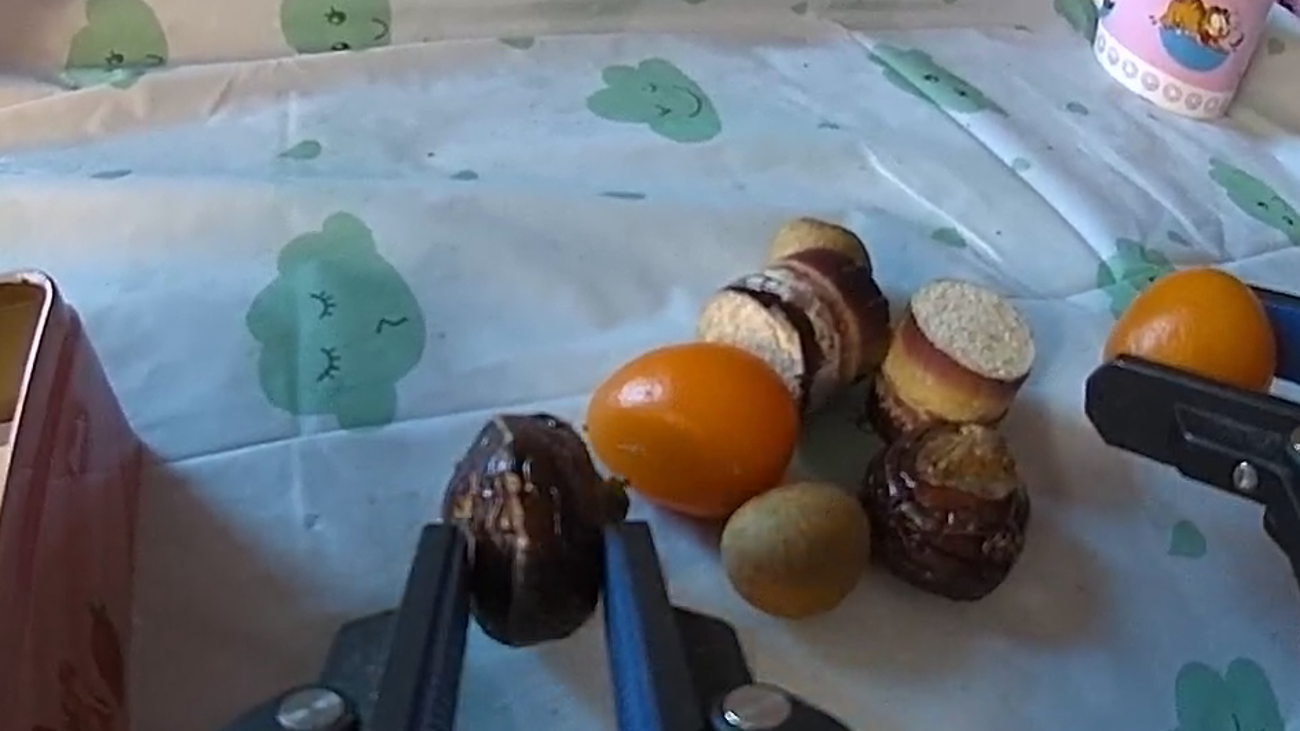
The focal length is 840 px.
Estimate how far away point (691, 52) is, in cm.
31.9
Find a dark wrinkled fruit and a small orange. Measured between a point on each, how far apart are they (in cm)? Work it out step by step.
Dark wrinkled fruit: at (532, 503), depth ≈ 11.7 cm
Small orange: at (693, 423), depth ≈ 15.0 cm
Offset in the image plane ≈ 3.0 cm
Depth offset = 15.0 - 11.7 = 3.3 cm
Total distance = sqrt(offset in the image plane^2 + depth offset^2) = sqrt(3.0^2 + 3.3^2) = 4.5 cm
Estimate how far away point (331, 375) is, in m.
0.189
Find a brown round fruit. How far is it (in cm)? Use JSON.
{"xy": [792, 547], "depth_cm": 13.5}
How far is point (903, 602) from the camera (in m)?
0.147
